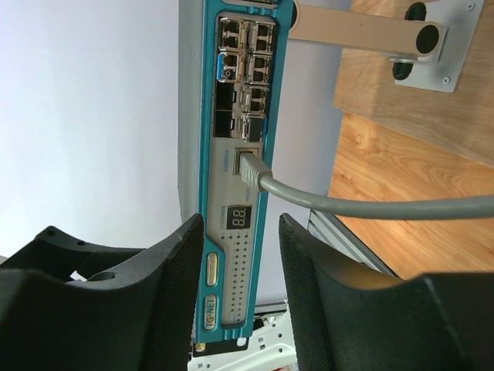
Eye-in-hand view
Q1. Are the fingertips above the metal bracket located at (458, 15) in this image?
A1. Nope.

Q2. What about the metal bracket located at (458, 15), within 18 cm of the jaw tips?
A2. Nope.

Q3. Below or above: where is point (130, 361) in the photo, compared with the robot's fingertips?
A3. Below.

